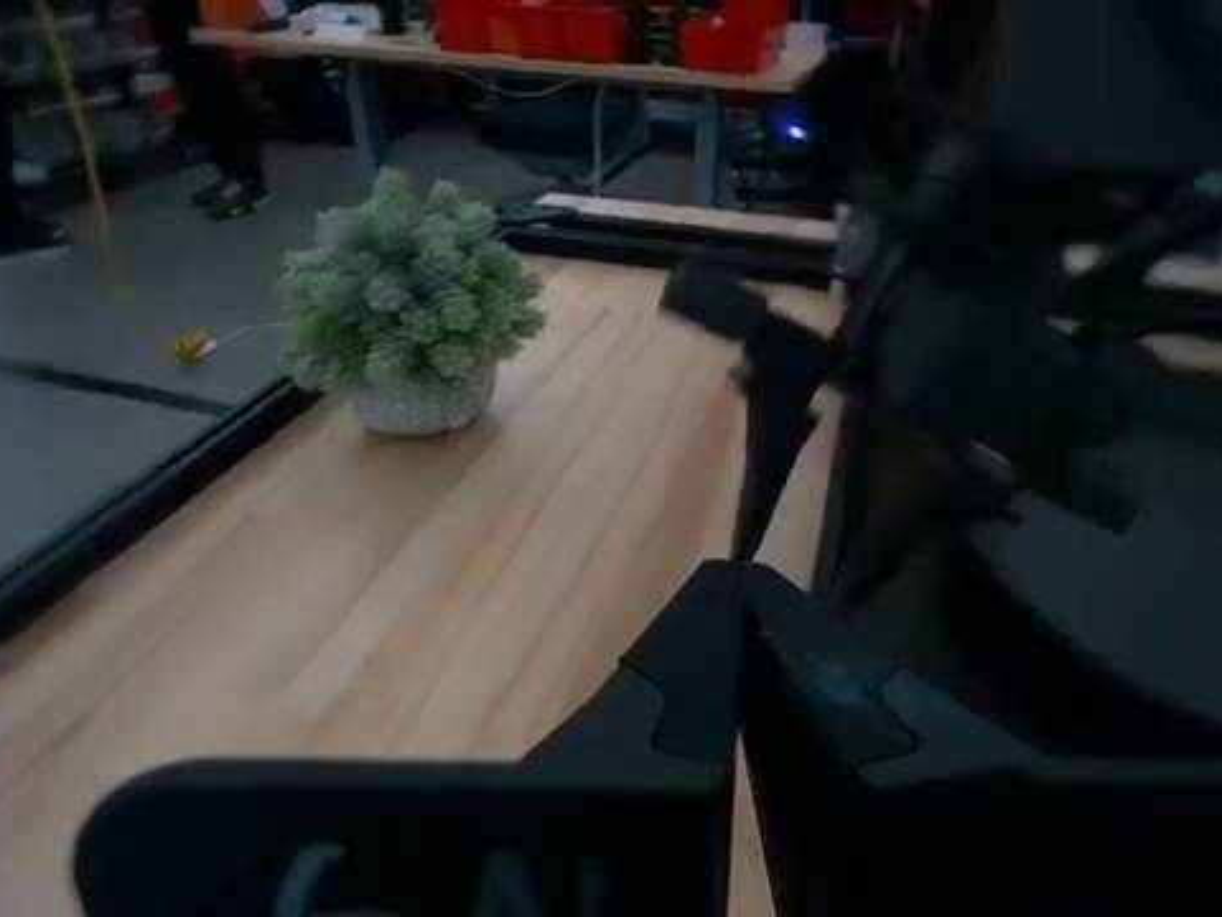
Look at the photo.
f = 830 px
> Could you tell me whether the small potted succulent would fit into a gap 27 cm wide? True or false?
True
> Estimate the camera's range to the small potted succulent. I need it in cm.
42.6
